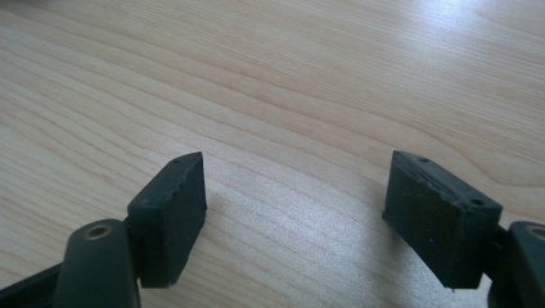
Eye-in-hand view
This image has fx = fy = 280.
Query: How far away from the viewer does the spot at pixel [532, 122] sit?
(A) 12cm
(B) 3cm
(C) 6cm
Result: A
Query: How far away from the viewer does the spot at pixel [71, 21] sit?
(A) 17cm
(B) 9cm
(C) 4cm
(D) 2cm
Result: A
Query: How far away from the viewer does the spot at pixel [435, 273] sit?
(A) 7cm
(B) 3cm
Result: A
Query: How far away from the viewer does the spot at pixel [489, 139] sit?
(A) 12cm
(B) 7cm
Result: A
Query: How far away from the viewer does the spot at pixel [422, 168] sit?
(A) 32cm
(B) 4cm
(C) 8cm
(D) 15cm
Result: C
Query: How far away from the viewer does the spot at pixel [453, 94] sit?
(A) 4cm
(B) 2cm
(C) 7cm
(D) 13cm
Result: D
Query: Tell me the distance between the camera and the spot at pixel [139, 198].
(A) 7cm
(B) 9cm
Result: A
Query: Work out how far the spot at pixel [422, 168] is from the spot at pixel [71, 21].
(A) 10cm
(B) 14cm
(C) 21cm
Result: C
